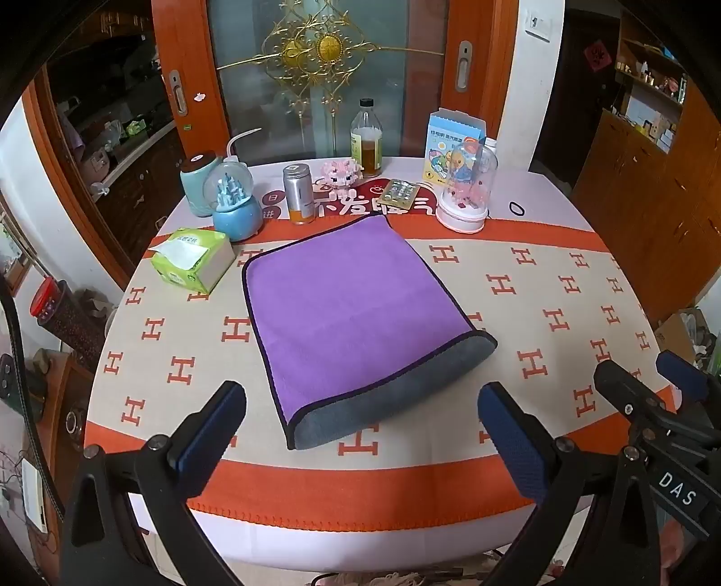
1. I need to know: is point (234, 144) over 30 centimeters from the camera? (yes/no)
yes
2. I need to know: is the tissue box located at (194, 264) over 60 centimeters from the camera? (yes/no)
no
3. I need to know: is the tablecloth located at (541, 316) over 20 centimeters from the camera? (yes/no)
yes
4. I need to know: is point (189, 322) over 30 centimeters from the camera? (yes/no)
yes
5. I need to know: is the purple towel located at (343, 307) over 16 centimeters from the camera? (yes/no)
yes
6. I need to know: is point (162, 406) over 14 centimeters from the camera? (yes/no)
yes
